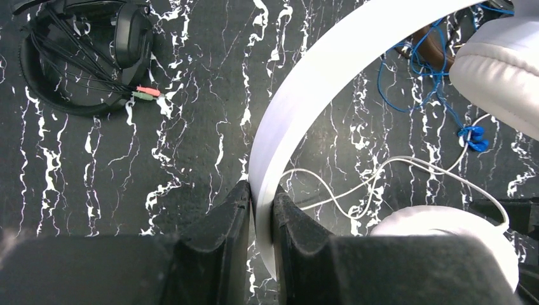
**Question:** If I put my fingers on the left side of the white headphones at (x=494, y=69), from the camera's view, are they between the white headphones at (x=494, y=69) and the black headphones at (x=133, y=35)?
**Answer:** yes

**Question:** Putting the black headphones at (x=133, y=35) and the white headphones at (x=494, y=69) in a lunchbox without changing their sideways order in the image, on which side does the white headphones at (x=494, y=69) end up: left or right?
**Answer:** right

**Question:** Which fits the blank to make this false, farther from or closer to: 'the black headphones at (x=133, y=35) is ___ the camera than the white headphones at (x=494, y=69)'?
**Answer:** closer to

